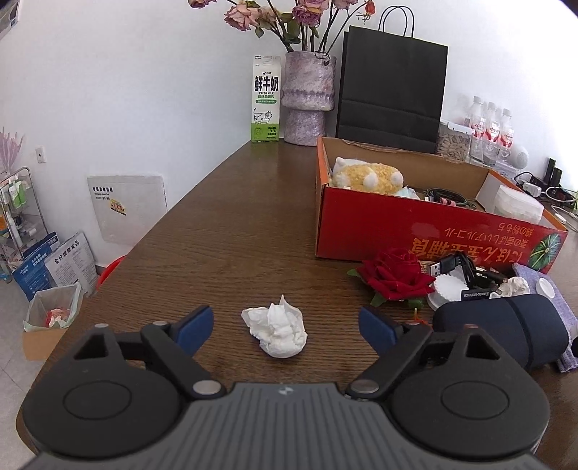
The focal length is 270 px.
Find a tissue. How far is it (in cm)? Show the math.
Pixel: (277, 327)
Edge pixels: (268, 307), (288, 357)
Span in the image = √((288 - 268)² + (357 - 307)²) = 54 px
Actual span ≈ 3.3 cm
Depth = focal length × actual span / span in the image = 270 × 3.3 / 54 = 16.5 cm
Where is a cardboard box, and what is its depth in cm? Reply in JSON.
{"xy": [356, 226], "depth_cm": 22.6}
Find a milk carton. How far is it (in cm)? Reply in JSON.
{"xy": [266, 102], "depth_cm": 60.4}
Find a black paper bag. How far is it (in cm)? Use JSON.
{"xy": [392, 75], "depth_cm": 51.4}
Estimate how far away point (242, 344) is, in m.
0.169
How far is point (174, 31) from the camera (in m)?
0.583
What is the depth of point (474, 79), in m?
0.534
